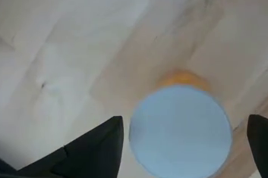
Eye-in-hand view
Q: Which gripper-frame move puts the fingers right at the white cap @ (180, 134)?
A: To get to the white cap @ (180, 134): 0.2 cm left, 0.3 cm down and 0.1 cm back.
